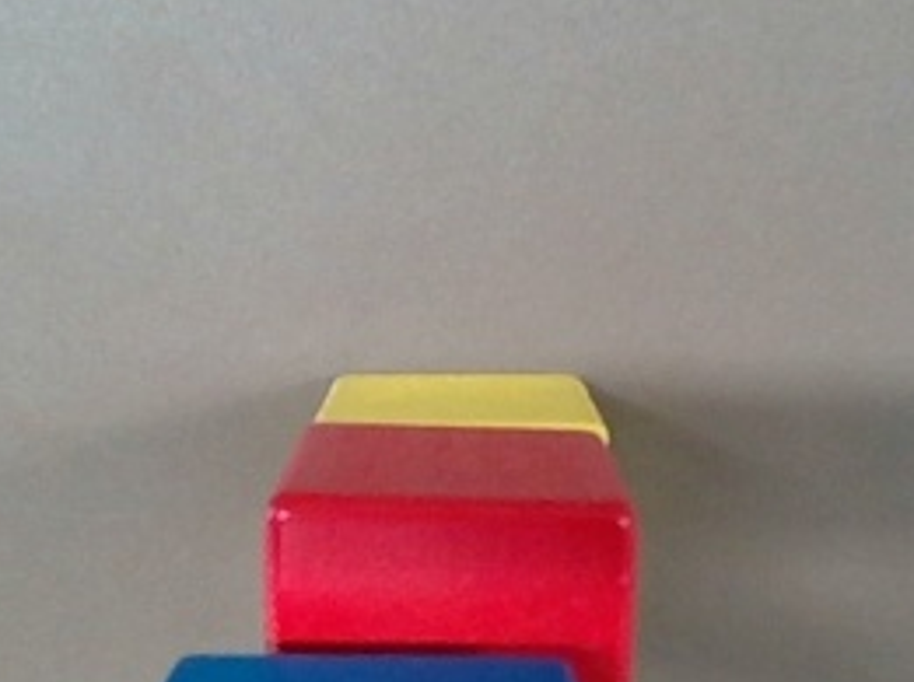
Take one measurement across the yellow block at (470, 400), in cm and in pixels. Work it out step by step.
Physical size: about 5.2 cm
Endpoints: (329, 390), (598, 409)
Size in pixels = sqrt((598 - 329)^2 + (409 - 390)^2) = 270 px
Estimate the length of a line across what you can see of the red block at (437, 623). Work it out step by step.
Physical size: about 4.8 cm
Endpoints: (268, 617), (632, 630)
Size in pixels = sqrt((632 - 268)^2 + (630 - 617)^2) = 364 px
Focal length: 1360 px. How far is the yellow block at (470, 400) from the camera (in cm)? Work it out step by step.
Depth = focal length * physical size / size in pixels = 1360 * 5.2 / 270 = 26.2 cm
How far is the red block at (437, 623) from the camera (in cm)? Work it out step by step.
Depth = focal length * physical size / size in pixels = 1360 * 4.8 / 364 = 17.9 cm
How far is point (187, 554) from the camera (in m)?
0.281
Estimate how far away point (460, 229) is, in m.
0.263
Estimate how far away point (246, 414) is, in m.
0.273
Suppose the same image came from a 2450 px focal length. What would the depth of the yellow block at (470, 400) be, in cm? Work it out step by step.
Depth = focal length * physical size / size in pixels = 2450 * 5.2 / 270 = 47.2 cm
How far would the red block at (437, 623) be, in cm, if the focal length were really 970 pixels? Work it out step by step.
Depth = focal length * physical size / size in pixels = 970 * 4.8 / 364 = 12.8 cm
